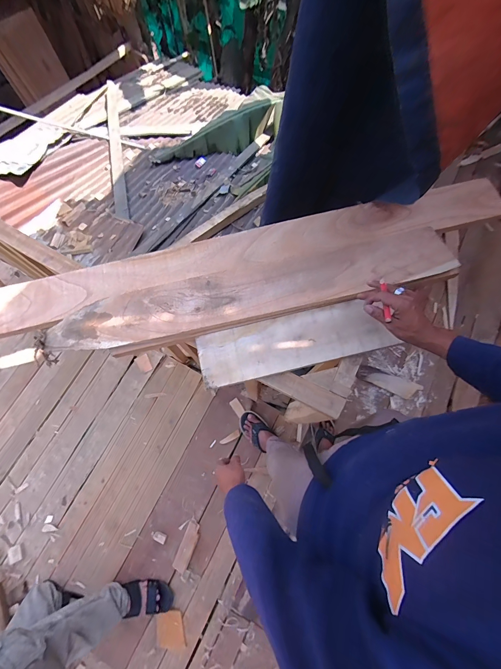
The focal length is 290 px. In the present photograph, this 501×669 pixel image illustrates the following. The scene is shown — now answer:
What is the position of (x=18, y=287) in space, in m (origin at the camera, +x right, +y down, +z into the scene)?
(-0.568, -0.114, 0.708)

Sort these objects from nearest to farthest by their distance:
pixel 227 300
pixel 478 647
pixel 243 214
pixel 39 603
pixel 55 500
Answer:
pixel 478 647, pixel 227 300, pixel 39 603, pixel 55 500, pixel 243 214

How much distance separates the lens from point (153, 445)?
1.301 metres

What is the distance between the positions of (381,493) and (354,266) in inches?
19.40

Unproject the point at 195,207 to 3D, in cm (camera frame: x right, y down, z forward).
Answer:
(-43.9, -102.2, 232.4)

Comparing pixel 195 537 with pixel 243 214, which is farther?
pixel 243 214

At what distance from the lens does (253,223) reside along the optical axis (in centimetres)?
235.7

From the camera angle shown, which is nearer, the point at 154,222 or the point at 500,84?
the point at 500,84

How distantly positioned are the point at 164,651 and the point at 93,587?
0.364 meters

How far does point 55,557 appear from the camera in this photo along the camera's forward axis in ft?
3.943

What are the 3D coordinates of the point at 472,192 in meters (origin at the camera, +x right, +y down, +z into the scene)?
(0.561, -0.359, 0.733)

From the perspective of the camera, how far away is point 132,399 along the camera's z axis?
1373 millimetres

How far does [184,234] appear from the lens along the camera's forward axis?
2250mm

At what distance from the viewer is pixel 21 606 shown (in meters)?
1.042

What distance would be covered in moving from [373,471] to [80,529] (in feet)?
4.644

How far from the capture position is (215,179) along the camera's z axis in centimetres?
256.0

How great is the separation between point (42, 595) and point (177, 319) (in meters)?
1.264

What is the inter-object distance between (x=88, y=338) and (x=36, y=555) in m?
1.211

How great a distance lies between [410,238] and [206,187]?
222.0 centimetres

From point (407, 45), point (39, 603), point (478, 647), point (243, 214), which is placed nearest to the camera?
point (478, 647)

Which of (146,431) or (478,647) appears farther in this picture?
(146,431)

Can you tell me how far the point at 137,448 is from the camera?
130.8 cm

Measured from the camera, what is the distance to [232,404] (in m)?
1.368
